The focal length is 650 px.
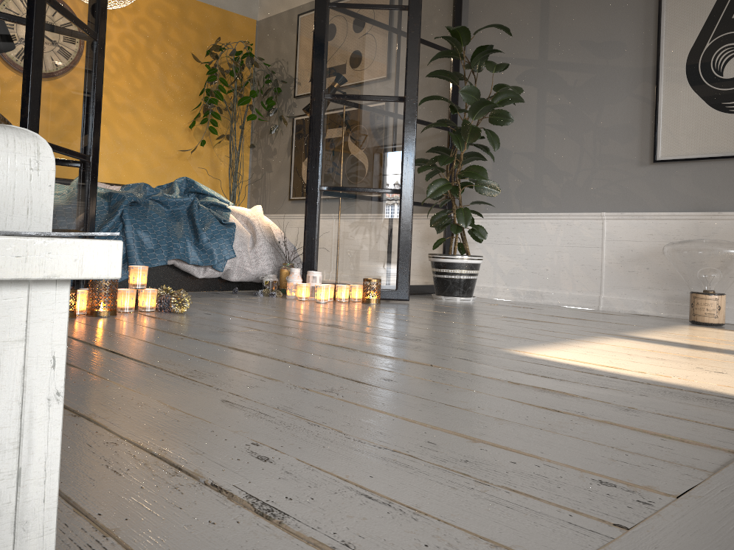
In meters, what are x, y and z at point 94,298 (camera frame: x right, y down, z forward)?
(-1.07, 0.09, 2.57)

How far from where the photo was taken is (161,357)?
179 centimetres

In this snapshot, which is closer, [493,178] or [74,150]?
[74,150]

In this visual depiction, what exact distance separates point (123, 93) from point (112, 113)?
22 centimetres

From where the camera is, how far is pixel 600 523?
819 millimetres

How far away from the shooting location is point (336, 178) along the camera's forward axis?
152 inches

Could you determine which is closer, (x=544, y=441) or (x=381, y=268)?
(x=544, y=441)

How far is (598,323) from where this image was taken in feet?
10.5

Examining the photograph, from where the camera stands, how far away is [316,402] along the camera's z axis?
137cm

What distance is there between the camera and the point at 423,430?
1.20m

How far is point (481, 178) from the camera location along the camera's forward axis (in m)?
3.78

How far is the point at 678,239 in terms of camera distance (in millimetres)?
3708

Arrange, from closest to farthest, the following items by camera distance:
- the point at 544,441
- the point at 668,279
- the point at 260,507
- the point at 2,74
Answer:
the point at 260,507, the point at 544,441, the point at 2,74, the point at 668,279

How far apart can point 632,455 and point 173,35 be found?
19.6ft

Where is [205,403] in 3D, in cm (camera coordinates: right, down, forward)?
(-32, 25, 132)

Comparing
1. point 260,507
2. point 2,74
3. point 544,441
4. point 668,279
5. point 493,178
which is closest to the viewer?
point 260,507

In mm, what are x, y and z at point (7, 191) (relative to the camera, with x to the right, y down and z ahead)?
(-220, -51, 396)

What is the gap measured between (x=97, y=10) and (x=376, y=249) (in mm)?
1934

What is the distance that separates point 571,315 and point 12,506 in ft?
11.1

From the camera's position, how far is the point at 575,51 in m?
4.13

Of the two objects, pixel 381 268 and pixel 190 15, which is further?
pixel 190 15

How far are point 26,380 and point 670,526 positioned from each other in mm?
749

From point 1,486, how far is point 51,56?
2.50 metres
